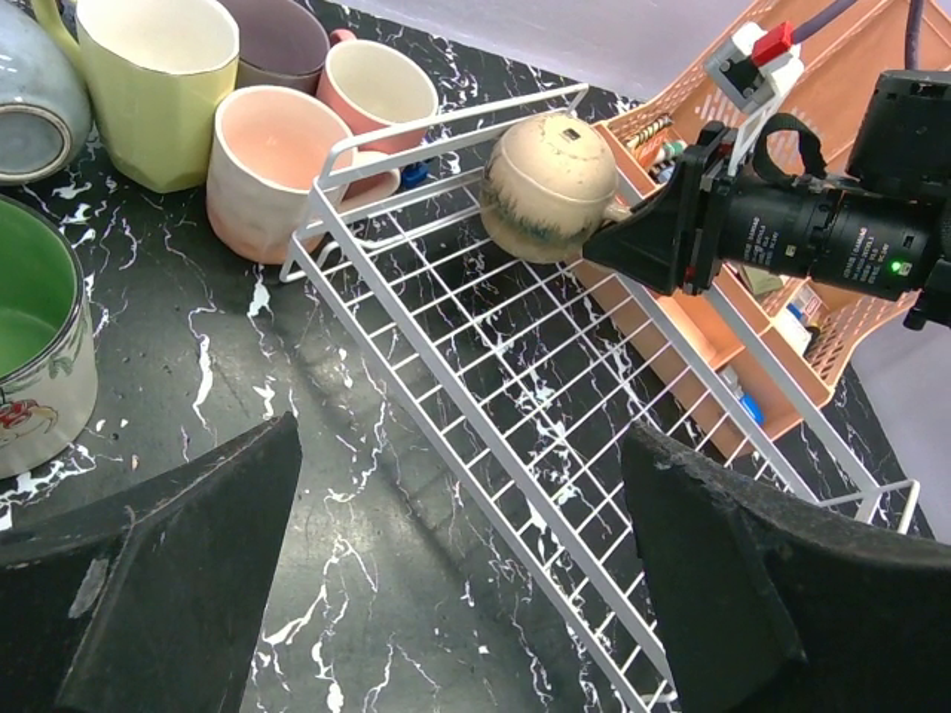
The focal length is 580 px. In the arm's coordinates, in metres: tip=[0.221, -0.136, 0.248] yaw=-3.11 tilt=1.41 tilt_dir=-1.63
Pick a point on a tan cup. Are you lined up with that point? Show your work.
Tan cup: pixel (275, 134)
Spot straight below the gripper: (274, 574)
Offset right in the picture ≈ -0.056 m
Offset up in the picture ≈ 0.263 m
Picture right, in the arm's axes = (cos(yaw), sin(yaw)) = (cos(-3.11), sin(-3.11)) = (-1.000, -0.032)
Picture up, in the arm's axes = (-sin(yaw), cos(yaw)) = (0.032, -1.000)
Move = offset right · picture right + offset up · picture up = -0.056 · (-1.000, -0.032) + 0.263 · (0.032, -1.000) = (0.064, -0.261) m
Target = tip + move = (0.221, -0.136) + (0.064, -0.261) = (0.285, -0.397) m
Length of the move = √(0.064² + (-0.261)²) = 0.269 m
Lined up (within 0.02 m)? 0.269 ≥ 0.02, so no
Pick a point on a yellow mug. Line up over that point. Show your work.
Yellow mug: pixel (156, 60)
Spot straight below the gripper: (274, 574)
Offset right in the picture ≈ -0.125 m
Offset up in the picture ≈ 0.242 m
Picture right, in the arm's axes = (cos(yaw), sin(yaw)) = (cos(-3.11), sin(-3.11)) = (-1.000, -0.032)
Picture up, in the arm's axes = (-sin(yaw), cos(yaw)) = (0.032, -1.000)
Move = offset right · picture right + offset up · picture up = -0.125 · (-1.000, -0.032) + 0.242 · (0.032, -1.000) = (0.133, -0.238) m
Target = tip + move = (0.221, -0.136) + (0.133, -0.238) = (0.354, -0.374) m
Length of the move = √(0.133² + (-0.238)²) = 0.273 m
Lined up before the move (within 0.02 m)? 0.273 ≥ 0.02, so no
